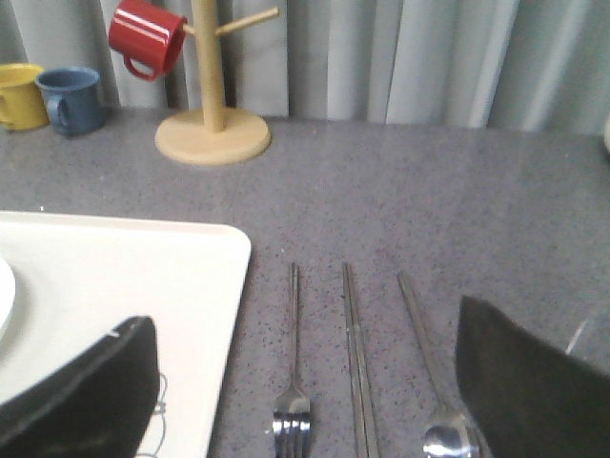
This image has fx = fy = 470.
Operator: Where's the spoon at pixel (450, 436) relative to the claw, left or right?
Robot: Right
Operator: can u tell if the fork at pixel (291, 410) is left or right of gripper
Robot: Left
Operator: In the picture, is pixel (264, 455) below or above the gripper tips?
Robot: Below
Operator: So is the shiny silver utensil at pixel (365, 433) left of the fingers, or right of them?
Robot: Right
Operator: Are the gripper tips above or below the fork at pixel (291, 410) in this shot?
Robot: Above
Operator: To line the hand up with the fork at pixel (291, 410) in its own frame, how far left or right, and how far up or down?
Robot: Left 1.1 cm and down 16.1 cm
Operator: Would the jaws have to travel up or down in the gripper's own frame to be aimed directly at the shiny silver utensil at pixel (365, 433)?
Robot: Down
